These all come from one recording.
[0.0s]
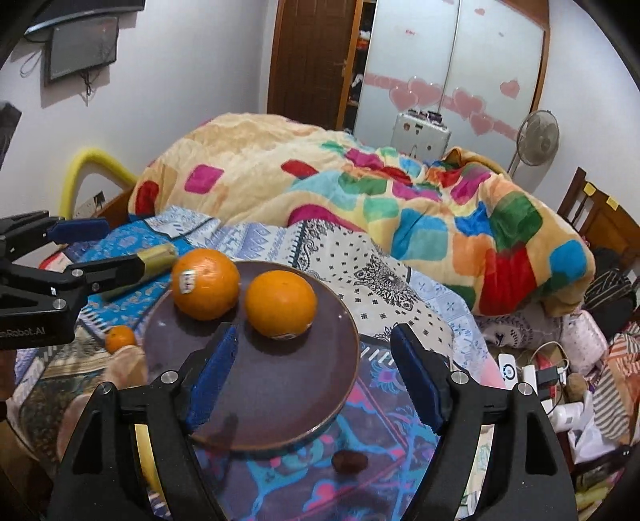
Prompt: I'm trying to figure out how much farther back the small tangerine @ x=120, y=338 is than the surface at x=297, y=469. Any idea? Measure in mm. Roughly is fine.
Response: 31 mm

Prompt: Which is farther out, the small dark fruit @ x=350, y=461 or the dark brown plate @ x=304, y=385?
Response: the dark brown plate

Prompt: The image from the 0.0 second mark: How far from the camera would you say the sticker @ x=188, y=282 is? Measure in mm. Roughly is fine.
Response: 191 mm

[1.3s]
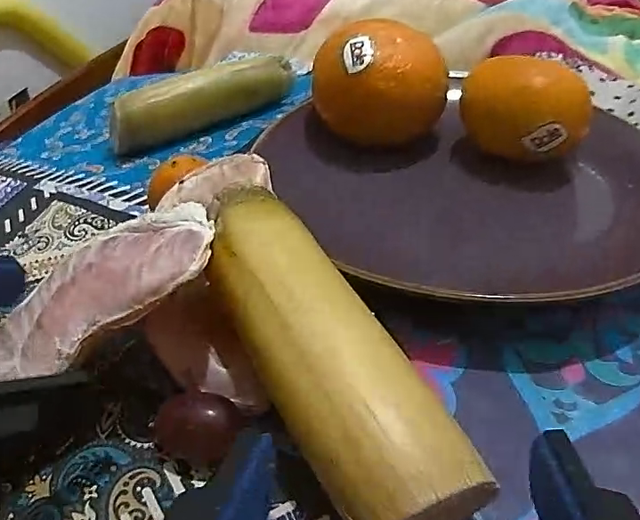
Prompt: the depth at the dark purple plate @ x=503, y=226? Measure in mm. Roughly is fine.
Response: 213 mm

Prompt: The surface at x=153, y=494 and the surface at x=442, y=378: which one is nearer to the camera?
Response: the surface at x=153, y=494

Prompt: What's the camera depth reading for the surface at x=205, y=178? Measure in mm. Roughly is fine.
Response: 205 mm

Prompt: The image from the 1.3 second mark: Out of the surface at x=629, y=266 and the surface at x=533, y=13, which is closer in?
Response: the surface at x=629, y=266

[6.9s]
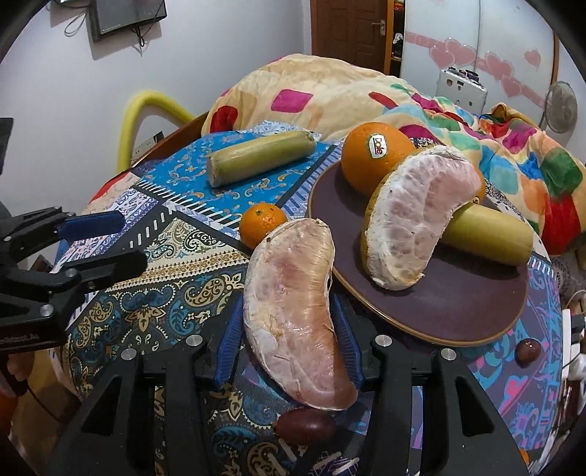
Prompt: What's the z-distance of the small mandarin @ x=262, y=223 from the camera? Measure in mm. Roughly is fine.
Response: 141 mm

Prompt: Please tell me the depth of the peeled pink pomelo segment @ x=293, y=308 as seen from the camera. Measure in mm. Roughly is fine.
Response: 103 mm

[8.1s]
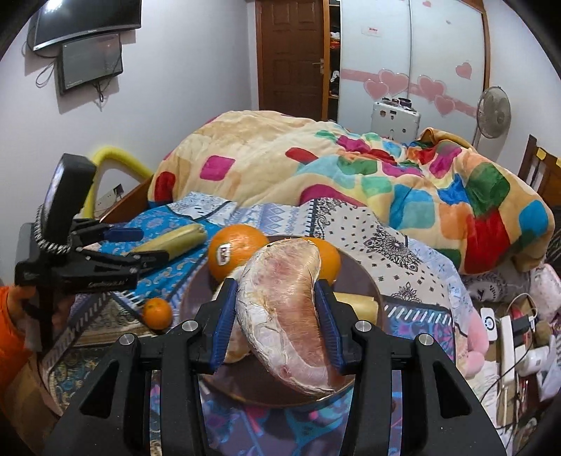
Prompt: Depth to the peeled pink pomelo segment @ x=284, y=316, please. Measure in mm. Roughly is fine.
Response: 98 mm

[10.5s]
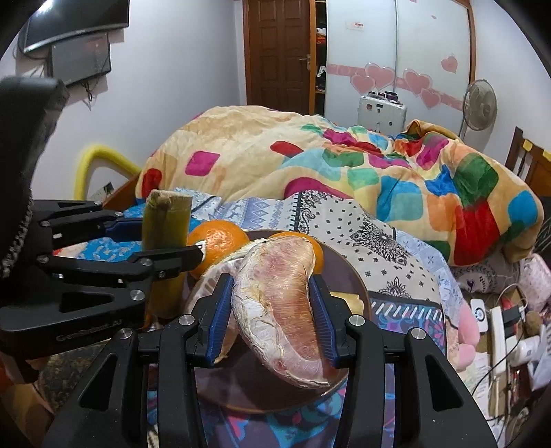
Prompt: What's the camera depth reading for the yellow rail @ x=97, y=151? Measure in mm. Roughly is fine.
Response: 867 mm

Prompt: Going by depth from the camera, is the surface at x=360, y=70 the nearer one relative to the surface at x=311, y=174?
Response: no

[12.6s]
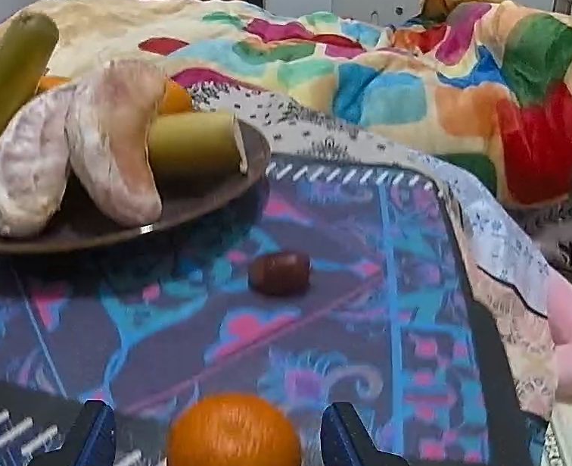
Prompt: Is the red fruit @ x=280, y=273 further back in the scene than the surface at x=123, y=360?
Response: yes

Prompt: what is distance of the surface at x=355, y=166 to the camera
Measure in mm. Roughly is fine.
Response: 295 mm

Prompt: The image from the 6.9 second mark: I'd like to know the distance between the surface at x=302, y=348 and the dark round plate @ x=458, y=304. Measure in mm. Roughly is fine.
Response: 105 mm

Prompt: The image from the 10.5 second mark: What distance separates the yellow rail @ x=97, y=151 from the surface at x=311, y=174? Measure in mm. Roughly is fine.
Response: 1209 mm

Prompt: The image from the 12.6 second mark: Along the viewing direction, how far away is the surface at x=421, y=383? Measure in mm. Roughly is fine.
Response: 159 mm

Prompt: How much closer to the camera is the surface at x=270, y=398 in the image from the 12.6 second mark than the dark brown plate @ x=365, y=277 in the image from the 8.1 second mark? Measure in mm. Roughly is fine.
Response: 63 mm

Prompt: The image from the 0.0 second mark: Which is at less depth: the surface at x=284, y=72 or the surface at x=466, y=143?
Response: the surface at x=466, y=143

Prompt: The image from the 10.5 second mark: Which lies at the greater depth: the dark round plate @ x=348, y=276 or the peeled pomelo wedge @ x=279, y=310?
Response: the dark round plate

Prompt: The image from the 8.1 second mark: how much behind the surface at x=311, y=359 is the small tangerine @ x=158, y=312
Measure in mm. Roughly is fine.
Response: 96 mm

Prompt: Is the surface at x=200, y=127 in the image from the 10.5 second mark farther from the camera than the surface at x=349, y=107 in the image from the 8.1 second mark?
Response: no

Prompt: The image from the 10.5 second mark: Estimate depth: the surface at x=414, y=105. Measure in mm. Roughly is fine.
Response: 1312 mm

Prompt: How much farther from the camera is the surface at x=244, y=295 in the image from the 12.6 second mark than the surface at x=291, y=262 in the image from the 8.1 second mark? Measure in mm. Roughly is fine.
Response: 67 mm

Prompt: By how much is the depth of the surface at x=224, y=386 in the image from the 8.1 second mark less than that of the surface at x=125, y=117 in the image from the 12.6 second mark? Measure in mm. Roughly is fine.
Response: 93 mm

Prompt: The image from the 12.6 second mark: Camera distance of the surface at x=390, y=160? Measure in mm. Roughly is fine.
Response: 305 mm

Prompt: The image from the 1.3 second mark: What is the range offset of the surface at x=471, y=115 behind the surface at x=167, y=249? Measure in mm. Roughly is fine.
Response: 99 mm

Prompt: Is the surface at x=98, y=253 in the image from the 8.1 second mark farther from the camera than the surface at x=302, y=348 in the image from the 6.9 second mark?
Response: yes

